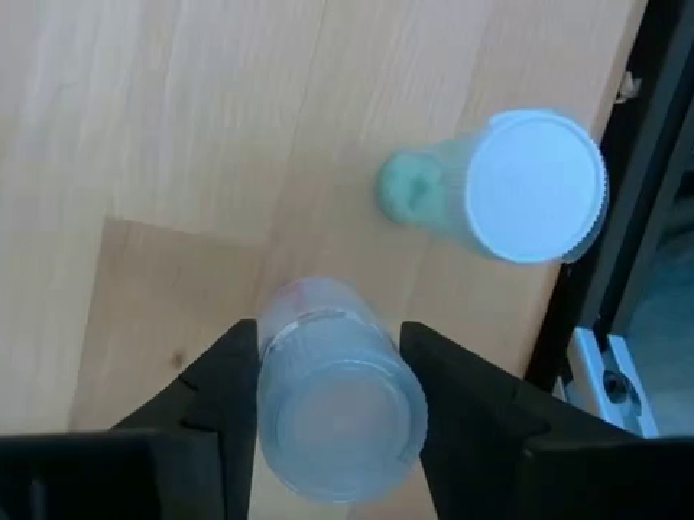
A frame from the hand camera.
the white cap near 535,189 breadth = 2.5 centimeters
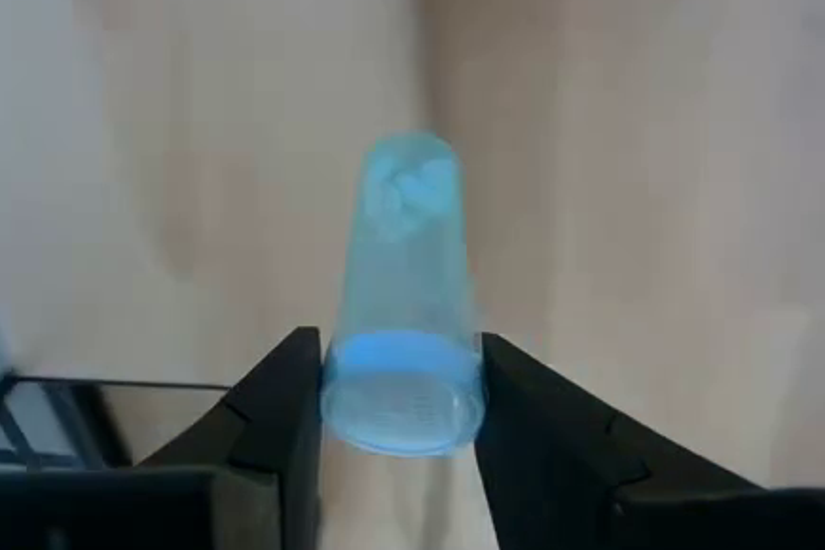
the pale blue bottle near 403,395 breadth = 2.0 centimeters
